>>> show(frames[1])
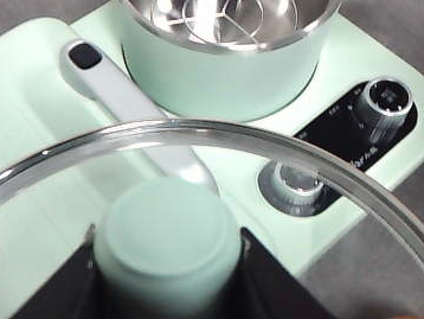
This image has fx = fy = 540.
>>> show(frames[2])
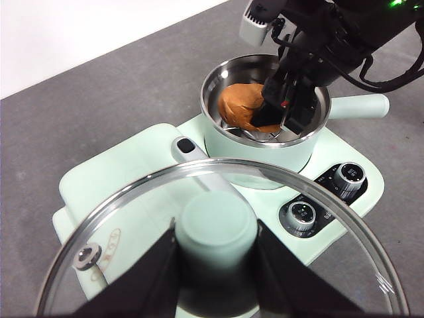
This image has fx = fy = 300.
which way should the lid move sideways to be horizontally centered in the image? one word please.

Right

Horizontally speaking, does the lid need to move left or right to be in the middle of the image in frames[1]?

Left

